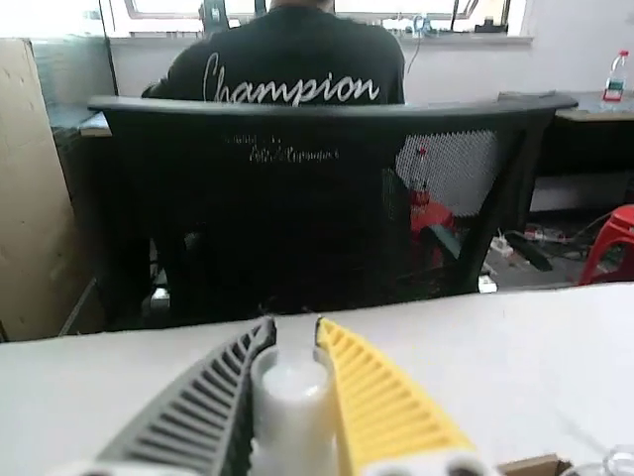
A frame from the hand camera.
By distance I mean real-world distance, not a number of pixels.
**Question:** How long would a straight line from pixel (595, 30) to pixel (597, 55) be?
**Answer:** 0.3ft

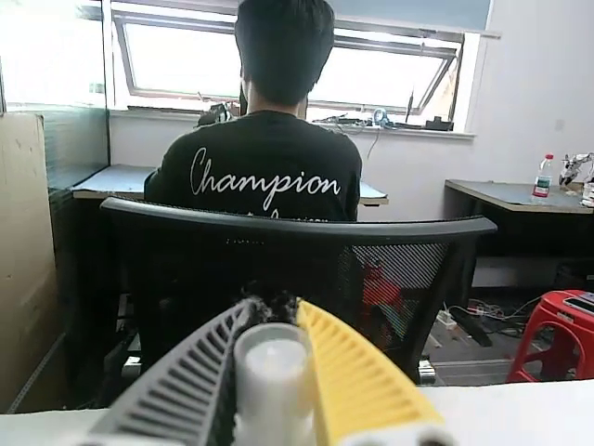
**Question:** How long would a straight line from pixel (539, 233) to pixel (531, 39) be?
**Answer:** 3.2ft

